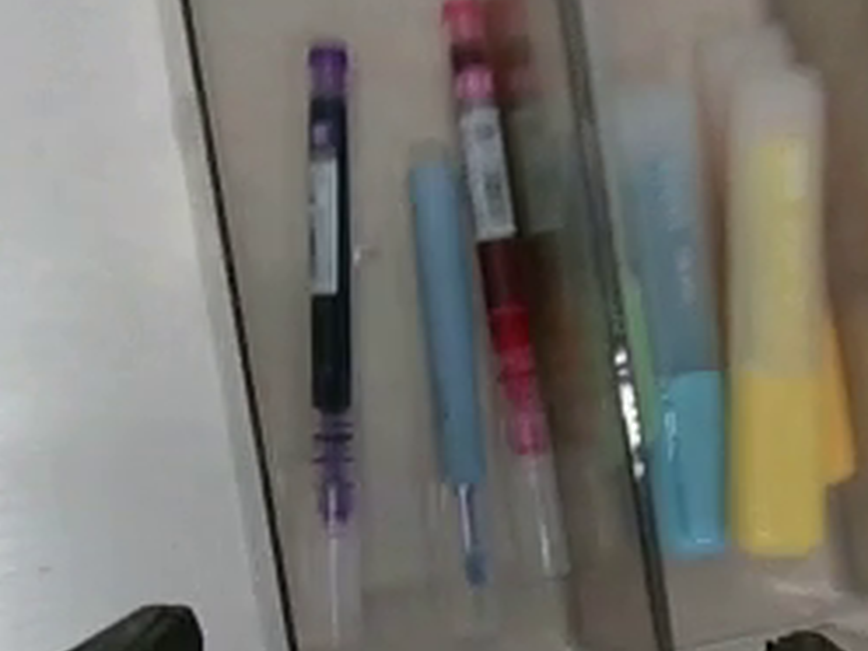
Query: Does the yellow marker at (782,327) measure less than 6 cm from side to side? Answer in JSON.
Result: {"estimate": true}
Query: I'd like the real length of the yellow marker at (782,327), please. [centimeters] Round it. Answer in JSON.
Result: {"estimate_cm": 12}
Query: How far is the pale blue pen at (439,211) located from the yellow marker at (782,327) (centimeters)? Round it. Answer in JSON.
Result: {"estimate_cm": 9}
Query: Depth of the yellow marker at (782,327) from the viewer (centimeters)? Round it. Answer in JSON.
Result: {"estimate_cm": 33}
